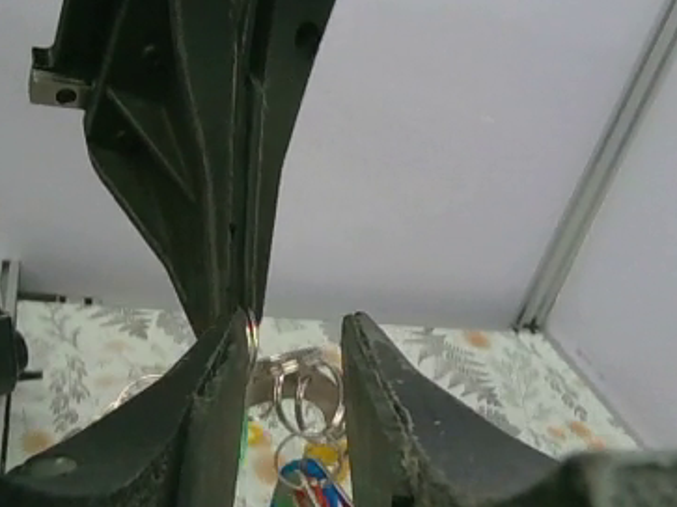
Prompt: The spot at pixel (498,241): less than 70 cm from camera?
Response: No

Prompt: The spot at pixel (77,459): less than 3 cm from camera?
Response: No

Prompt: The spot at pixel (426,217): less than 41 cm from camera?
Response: No

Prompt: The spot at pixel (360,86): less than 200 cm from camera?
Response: Yes

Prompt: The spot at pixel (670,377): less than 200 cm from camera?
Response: Yes

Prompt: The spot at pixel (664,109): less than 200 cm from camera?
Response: Yes

